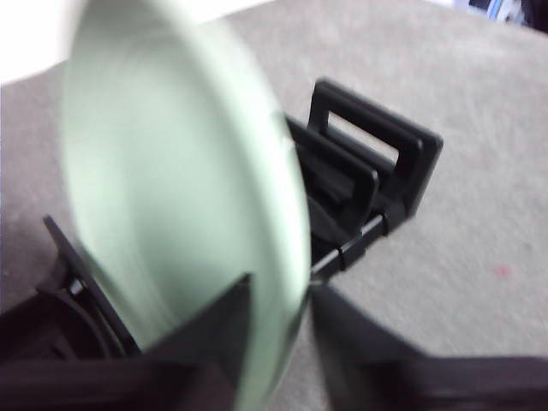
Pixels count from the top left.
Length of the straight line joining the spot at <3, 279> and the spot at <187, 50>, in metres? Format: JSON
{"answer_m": 0.248}
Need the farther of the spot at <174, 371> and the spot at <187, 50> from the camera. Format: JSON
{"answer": "spot at <187, 50>"}
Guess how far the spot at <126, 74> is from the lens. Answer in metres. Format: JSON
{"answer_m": 0.156}
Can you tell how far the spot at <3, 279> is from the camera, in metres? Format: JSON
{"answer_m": 0.282}
